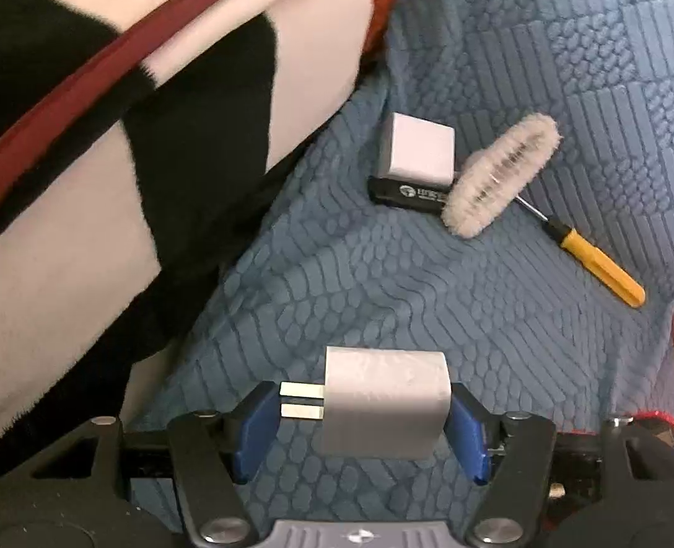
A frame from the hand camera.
please estimate depth for the black flat bar at column 407, row 195
roughly 32.0 cm

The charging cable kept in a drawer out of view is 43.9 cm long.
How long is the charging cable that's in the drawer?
The charging cable in the drawer is 43.9 cm long.

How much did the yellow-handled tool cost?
Can't tell from the photo.

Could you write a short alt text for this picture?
A gripper holds a white plug with two prongs above a bed cover, with a few small items lying nearby.

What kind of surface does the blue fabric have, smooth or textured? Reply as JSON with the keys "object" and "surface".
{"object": "blue fabric", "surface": "textured"}

